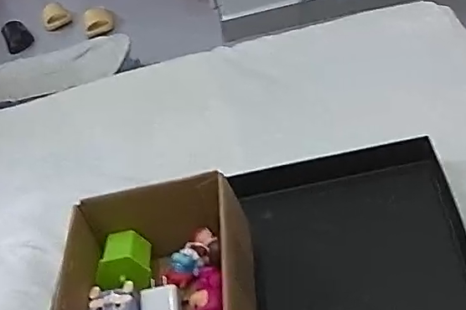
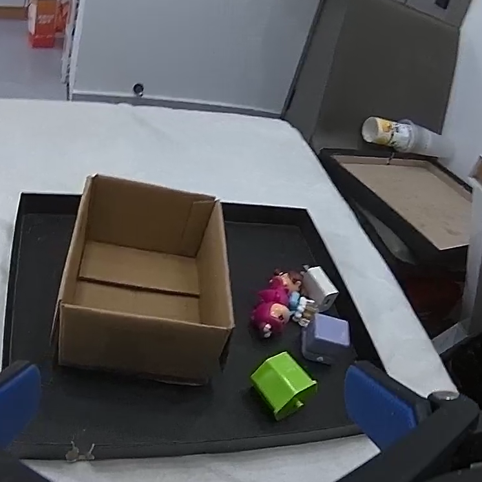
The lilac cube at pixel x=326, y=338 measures 5.4 centimetres across.
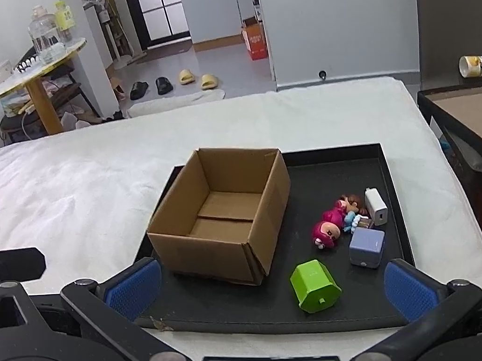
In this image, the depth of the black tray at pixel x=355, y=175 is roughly 59.0 centimetres.
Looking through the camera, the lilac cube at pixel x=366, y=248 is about 42.5 centimetres away.
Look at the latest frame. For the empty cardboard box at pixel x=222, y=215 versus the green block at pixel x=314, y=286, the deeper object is the empty cardboard box.
